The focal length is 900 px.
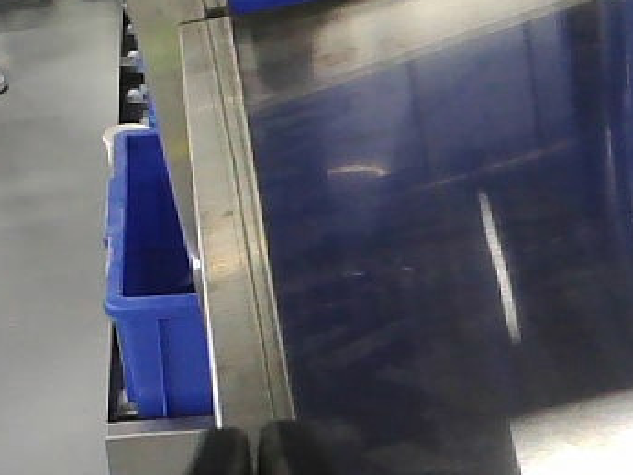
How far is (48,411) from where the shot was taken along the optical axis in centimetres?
145.2

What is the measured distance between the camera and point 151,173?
3.638 feet

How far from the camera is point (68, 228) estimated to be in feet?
6.22

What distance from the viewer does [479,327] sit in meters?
0.32

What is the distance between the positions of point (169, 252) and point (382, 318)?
33.94 inches

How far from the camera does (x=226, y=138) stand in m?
0.46

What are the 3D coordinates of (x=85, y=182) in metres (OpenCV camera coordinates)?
(-0.526, -0.125, 2.041)

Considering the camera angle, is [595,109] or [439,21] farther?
[439,21]

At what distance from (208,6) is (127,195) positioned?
442mm

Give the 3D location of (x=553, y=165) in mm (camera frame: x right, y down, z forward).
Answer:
(101, -30, 399)

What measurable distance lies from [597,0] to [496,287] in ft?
0.89

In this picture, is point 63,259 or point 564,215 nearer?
point 564,215

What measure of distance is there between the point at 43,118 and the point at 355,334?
2168 millimetres

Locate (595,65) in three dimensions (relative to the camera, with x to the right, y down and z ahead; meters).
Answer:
(0.141, -0.087, 0.475)

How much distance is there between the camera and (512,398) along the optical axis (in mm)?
287

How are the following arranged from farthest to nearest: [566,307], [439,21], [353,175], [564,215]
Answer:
[439,21]
[353,175]
[564,215]
[566,307]

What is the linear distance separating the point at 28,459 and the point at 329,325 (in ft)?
3.87

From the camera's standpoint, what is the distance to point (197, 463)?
0.340 feet

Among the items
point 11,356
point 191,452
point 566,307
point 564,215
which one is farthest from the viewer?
point 11,356

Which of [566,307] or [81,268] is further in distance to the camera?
[81,268]

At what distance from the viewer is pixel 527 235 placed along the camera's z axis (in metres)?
0.36

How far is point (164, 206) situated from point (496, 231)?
0.83 meters

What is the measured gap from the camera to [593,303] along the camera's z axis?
1.055ft
